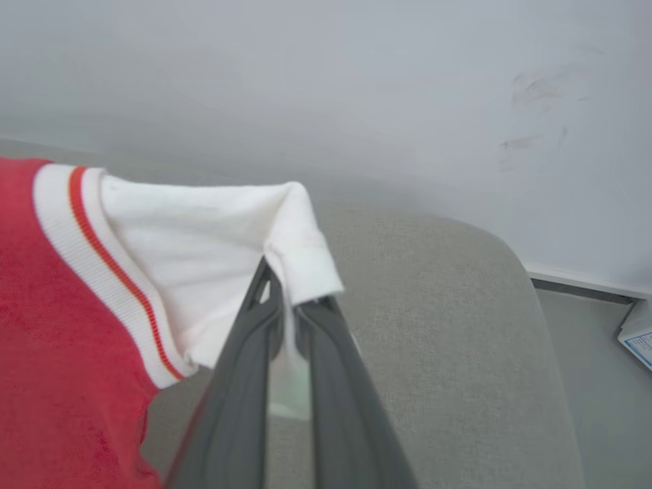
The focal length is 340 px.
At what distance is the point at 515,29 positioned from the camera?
0.408 m

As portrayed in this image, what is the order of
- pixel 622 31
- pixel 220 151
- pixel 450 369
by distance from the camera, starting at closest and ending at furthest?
1. pixel 450 369
2. pixel 622 31
3. pixel 220 151

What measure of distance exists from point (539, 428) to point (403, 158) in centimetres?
40.3

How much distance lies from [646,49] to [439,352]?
1.462 ft

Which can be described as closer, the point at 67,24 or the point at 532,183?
the point at 67,24

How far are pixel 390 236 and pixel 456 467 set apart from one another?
0.230 meters

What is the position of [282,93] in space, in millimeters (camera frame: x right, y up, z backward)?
(-64, 225, -483)

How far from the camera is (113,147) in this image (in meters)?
0.574

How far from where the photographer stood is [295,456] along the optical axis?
247 millimetres

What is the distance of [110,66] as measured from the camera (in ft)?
1.497

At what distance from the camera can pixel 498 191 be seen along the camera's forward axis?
2.004 feet

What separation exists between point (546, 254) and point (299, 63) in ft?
2.096

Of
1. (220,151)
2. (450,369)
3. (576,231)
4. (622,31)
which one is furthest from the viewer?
(576,231)

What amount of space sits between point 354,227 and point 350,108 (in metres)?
0.209

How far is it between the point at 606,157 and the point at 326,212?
461 mm

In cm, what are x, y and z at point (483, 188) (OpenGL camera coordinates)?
(27.1, 9.8, -60.8)

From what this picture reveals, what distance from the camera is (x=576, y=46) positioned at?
0.419m

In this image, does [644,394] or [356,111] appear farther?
[644,394]

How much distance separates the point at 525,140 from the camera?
52.8cm

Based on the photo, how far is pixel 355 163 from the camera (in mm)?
579

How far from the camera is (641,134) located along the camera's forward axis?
0.508m

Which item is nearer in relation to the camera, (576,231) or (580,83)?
(580,83)

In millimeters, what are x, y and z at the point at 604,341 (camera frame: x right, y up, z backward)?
(633, -221, -809)
